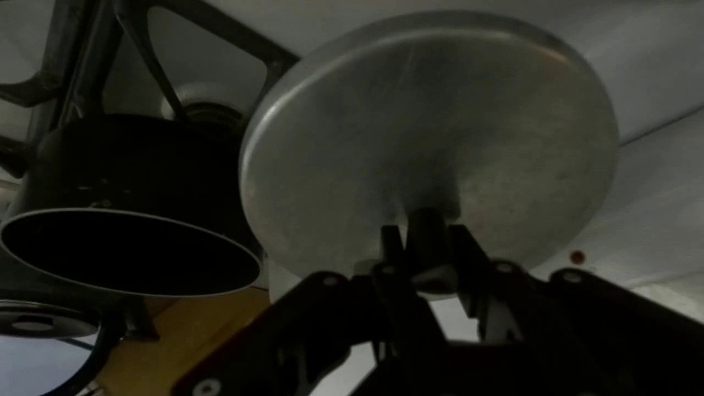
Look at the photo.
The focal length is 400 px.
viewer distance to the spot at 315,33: 10.7 inches
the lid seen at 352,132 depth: 5.6 inches
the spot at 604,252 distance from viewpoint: 8.0 inches
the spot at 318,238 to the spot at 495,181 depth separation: 1.2 inches
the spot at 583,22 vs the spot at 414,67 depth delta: 5.6 inches
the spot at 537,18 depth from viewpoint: 10.4 inches
